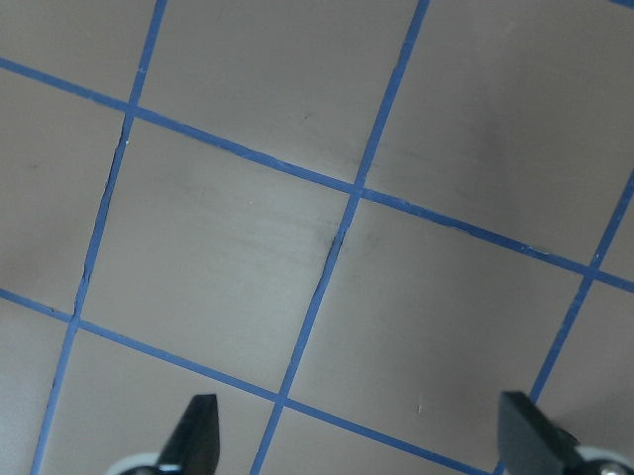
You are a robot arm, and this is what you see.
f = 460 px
Where along the depth axis is the spot at pixel (166, 123), counting from the camera in cm?
46.1 centimetres
Along the viewing direction, how far away is the spot at pixel (172, 171) in cm?
46.7 centimetres
What is the distance between the spot at pixel (553, 389) and the spot at pixel (172, 171), measured point to point in cm?
44.5 centimetres
Compute the depth of the spot at pixel (553, 389) in camera coordinates. Use cm.
46.3 centimetres
I'm wondering how far the spot at pixel (217, 339) is from the spot at pixel (331, 155). Use cm.
22.8 centimetres
Distance of the spot at pixel (217, 339) from the lens in cm?
48.7 centimetres
